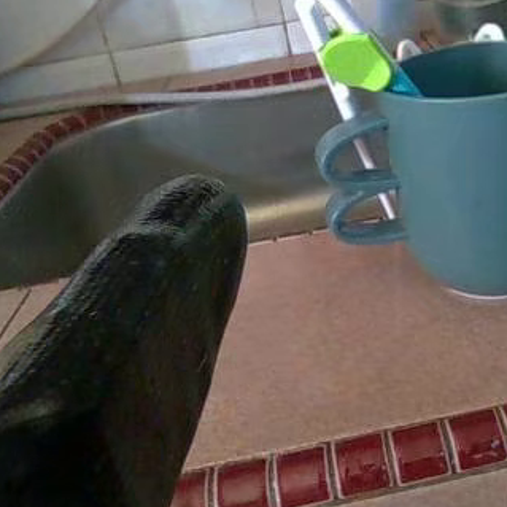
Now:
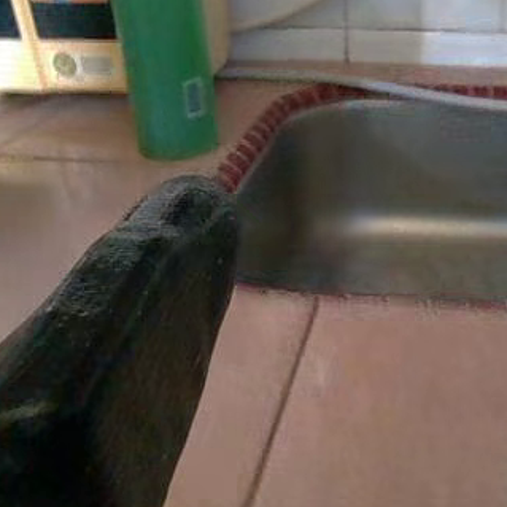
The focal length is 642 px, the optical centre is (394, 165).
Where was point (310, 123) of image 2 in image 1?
[79, 146]
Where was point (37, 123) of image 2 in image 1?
out of view
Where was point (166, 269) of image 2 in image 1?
on the gripper
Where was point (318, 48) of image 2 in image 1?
[86, 76]
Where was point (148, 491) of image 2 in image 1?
on the gripper
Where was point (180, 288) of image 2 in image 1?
on the gripper
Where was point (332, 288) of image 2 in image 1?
hidden
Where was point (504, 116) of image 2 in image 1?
[267, 102]
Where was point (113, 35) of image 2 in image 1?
out of view
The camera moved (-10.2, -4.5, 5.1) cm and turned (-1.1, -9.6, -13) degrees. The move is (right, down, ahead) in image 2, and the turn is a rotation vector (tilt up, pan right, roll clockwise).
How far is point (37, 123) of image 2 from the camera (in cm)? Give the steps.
Same point in image 1: out of view, so can't triangulate
Estimated depth ~ 51.8 cm
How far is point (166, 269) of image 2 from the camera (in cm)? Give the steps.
Same point in image 1: it moves with the camera, so can't triangulate
Estimated depth ~ 7.4 cm
